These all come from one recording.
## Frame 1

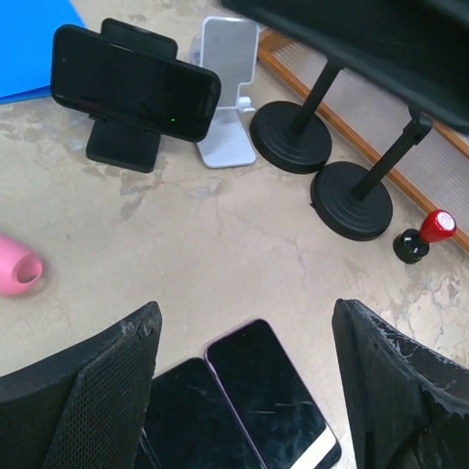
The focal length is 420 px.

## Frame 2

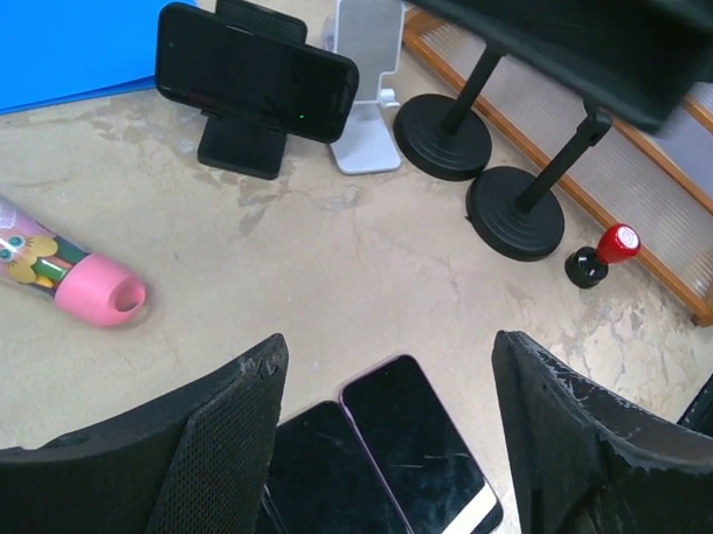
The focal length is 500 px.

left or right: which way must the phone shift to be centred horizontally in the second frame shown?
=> right
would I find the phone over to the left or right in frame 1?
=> left
